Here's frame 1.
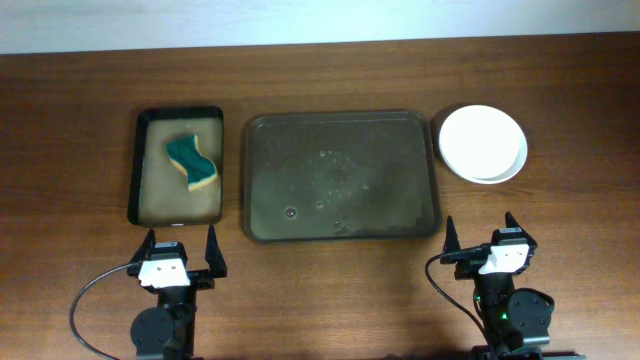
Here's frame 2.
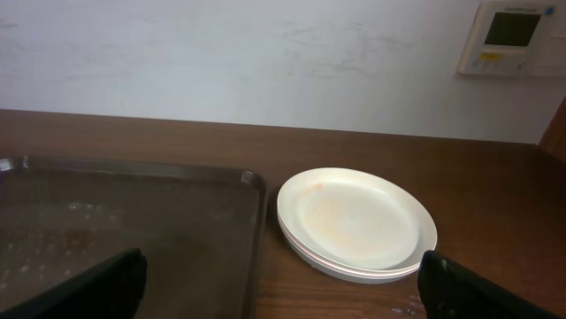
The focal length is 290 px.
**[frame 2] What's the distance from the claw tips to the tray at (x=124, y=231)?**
About 30.0 centimeters

